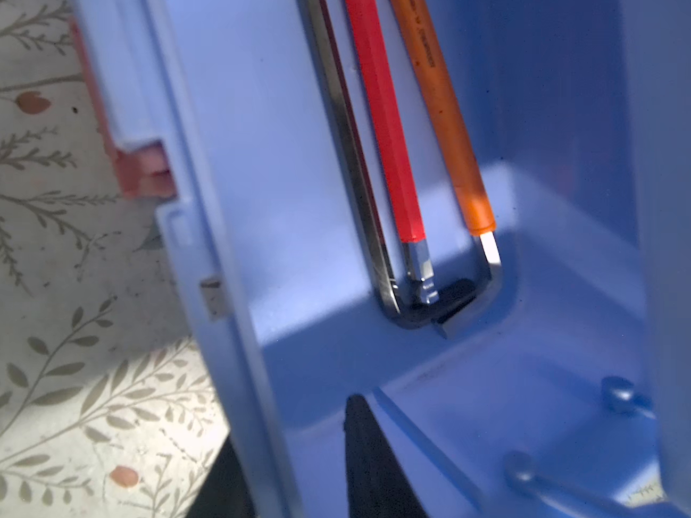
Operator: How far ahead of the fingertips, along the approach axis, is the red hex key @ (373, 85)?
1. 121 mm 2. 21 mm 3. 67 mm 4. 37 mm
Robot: 3
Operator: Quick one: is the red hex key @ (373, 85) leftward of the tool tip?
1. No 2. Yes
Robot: 1
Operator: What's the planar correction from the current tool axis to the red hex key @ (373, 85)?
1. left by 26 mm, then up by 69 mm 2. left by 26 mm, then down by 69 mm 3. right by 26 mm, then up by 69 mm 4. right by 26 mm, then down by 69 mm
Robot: 3
